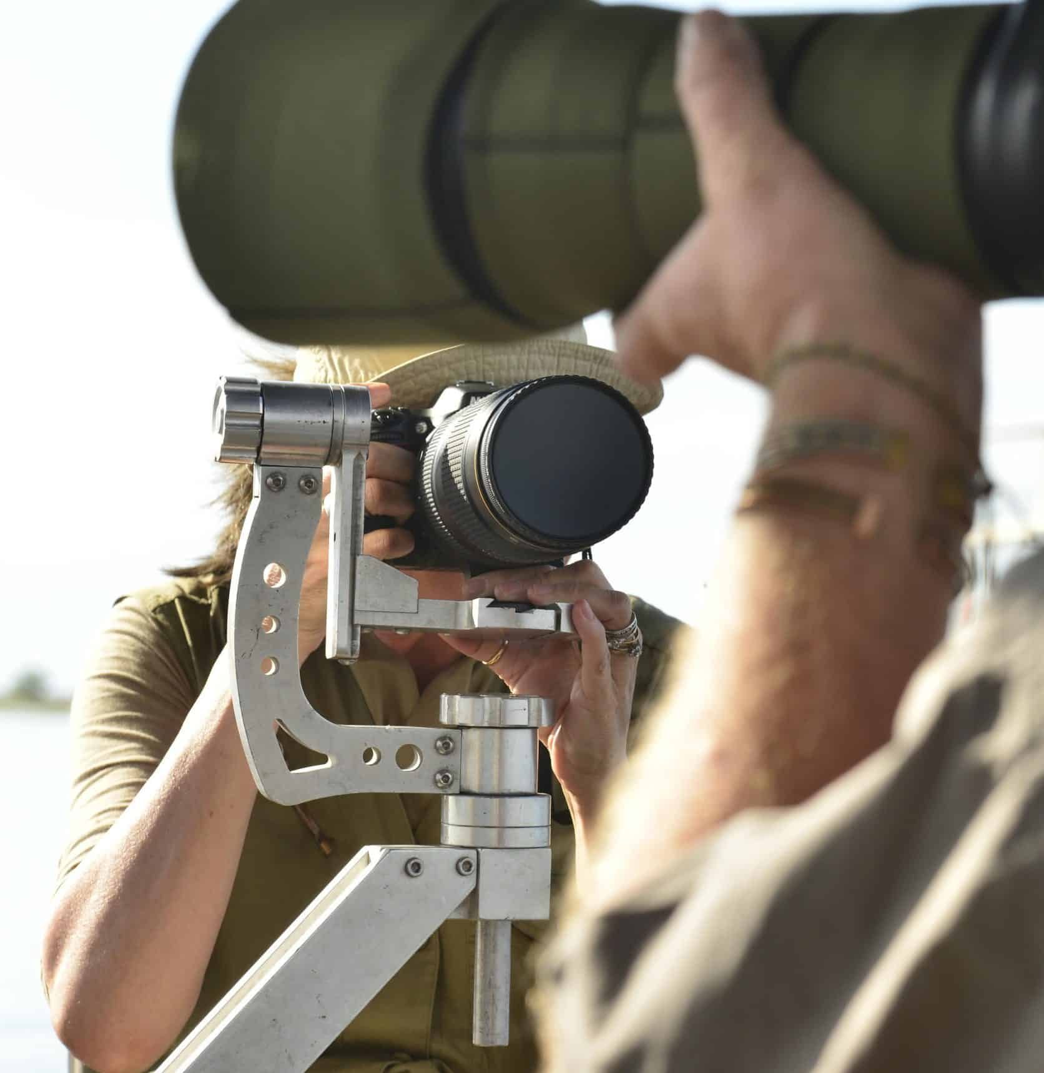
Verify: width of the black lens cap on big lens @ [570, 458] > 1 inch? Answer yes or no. Yes.
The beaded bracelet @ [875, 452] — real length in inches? 2.7 inches.
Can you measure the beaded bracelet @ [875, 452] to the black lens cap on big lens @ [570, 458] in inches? 18.6 inches.
